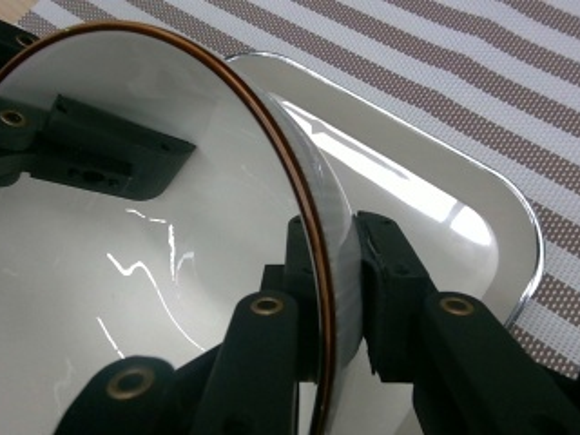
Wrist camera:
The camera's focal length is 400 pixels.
depth of pixel 542,341
Estimated at 13.3 centimetres.
Quick sanity check: pixel 452,173 more than 8 centimetres out from the camera? Return a boolean.
True
If you measured from the camera, would pixel 46,60 or pixel 365,151 be closer?
Pixel 46,60 is nearer the lens.
Quick sanity check: pixel 493,84 more than 42 centimetres out from the camera? Return a boolean.
False
What distance separates pixel 394,267 from the camera?
Maybe 7.6 centimetres.
Please tell me the depth of pixel 261,383 as seen from the camera.
Roughly 5.2 centimetres from the viewpoint.
